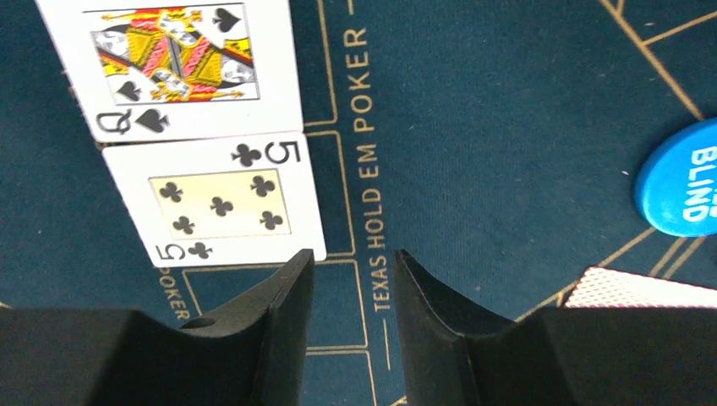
(1) Which side of the blue disc needs a block so the lead card @ (220, 194) can't slide sideways into it, left or right, from the camera's view?
Solution: Left.
(2) If you had to point to where the blue disc is, would you point right or left of centre?
Solution: Right.
